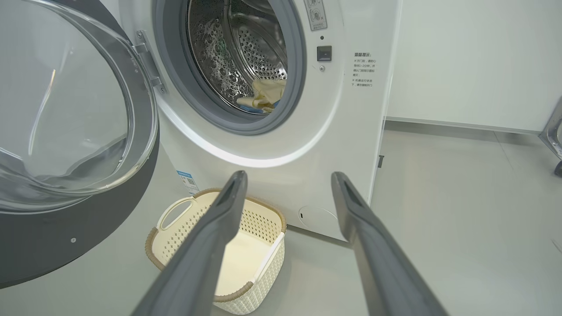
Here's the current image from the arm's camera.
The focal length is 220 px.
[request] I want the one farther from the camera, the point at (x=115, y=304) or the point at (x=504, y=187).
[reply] point at (x=504, y=187)
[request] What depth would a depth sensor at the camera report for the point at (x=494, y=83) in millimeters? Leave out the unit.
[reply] 686
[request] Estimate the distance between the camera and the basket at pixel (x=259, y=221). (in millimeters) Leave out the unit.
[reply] 531
